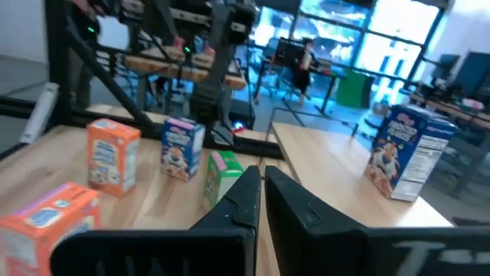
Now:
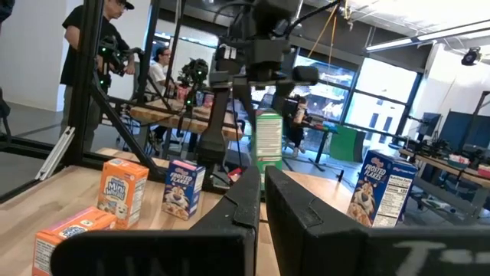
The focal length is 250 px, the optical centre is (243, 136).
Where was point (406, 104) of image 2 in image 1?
[421, 45]
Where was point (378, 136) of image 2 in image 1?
[387, 80]
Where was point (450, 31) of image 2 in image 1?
out of view
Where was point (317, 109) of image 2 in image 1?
[324, 53]
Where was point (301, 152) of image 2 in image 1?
[307, 100]
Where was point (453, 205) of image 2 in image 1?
[460, 150]
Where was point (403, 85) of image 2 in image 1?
[420, 23]
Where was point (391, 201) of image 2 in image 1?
[419, 165]
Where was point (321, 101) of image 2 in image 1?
[329, 44]
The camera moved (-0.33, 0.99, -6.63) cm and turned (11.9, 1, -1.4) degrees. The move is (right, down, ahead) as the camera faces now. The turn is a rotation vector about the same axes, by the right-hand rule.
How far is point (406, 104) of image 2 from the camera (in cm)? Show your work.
Match in image 1: (421, 45)
Lens distortion: small
Without the rotation = (421, 45) rotated by (-11.9, -1, 1.4) degrees = (407, 105)
Disparity in x = 407 - 406 = 1 px, too small to triangulate
Depth ≈ 486.7 cm
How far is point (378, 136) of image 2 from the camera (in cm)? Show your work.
Match in image 1: (387, 80)
Lens distortion: small
Without the rotation = (387, 80) rotated by (-11.9, -1, 1.4) degrees = (379, 136)
Disparity in x = 379 - 378 = 1 px, too small to triangulate
Depth ≈ 499.1 cm
